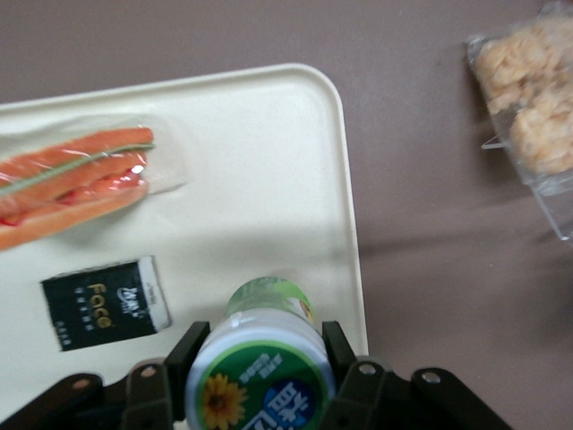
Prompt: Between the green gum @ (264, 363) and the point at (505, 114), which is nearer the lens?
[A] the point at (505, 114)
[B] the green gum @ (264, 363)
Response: B

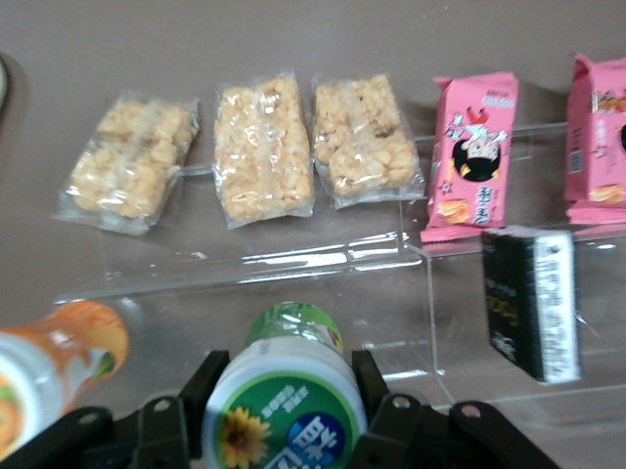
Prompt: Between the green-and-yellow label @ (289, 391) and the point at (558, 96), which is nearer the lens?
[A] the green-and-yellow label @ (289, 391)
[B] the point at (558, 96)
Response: A

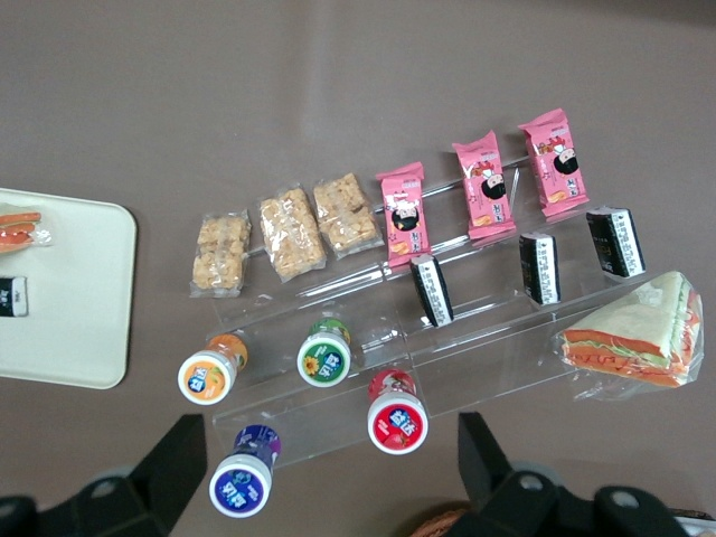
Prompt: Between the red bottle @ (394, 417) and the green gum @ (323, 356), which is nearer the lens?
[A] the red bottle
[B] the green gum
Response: A

